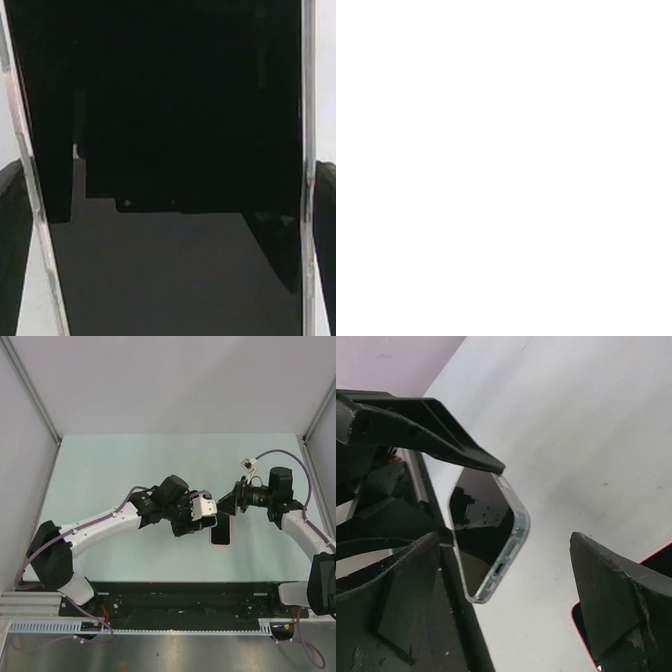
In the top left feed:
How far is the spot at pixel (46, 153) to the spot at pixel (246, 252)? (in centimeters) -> ~6 cm
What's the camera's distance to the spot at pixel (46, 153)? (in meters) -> The spot at pixel (46, 153) sits about 0.14 m away.
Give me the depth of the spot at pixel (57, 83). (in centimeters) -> Depth: 13 cm.
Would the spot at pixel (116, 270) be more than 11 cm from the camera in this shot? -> yes
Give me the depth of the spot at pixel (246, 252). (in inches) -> Close to 6 in.
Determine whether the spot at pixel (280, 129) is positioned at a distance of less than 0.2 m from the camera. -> yes
